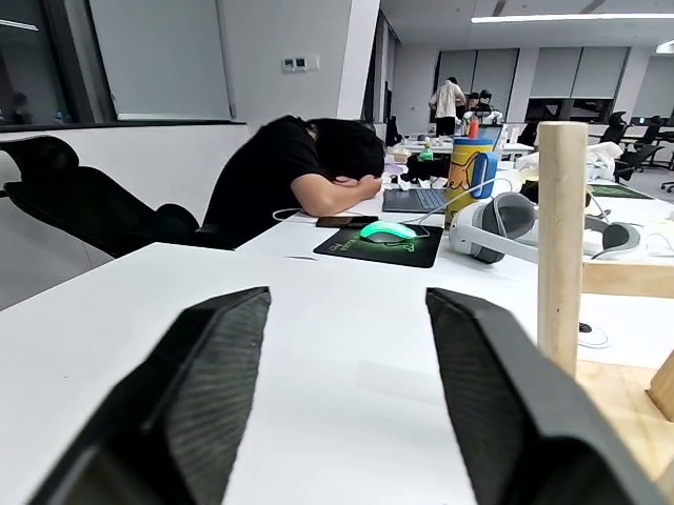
**Question:** Estimate the camera's range to the spot at 652,446.
[1] 0.225 meters
[2] 0.050 meters
[3] 0.106 meters
[4] 0.477 meters
**Answer:** 1

**Question:** Which sits closer to the camera, the spot at 24,480 or the spot at 508,275, in this frame?
[1] the spot at 24,480
[2] the spot at 508,275
**Answer:** 1

**Question:** Which one is closer up, the spot at 502,337 or the spot at 507,268?
[1] the spot at 502,337
[2] the spot at 507,268
**Answer:** 1

**Question:** depth of the spot at 321,342 relative to the spot at 250,372, how much more
[1] 0.070 meters
[2] 0.034 meters
[3] 0.297 meters
[4] 0.144 meters
**Answer:** 3

**Question:** Distance, the spot at 321,342 to the spot at 250,372?
[1] 1.188 meters
[2] 0.599 meters
[3] 2.356 meters
[4] 0.302 meters
**Answer:** 4

